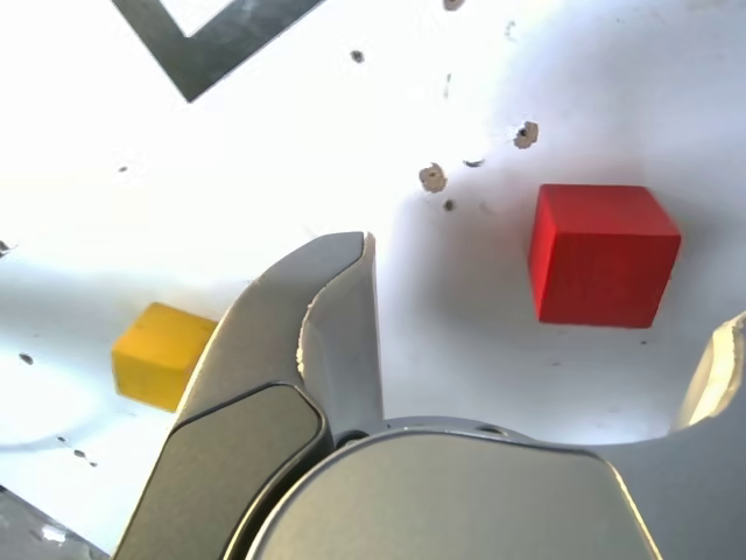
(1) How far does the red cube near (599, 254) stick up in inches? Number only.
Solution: 1.7
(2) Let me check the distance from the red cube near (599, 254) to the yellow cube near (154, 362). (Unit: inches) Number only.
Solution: 8.4
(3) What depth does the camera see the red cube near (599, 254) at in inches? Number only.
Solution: 5.9
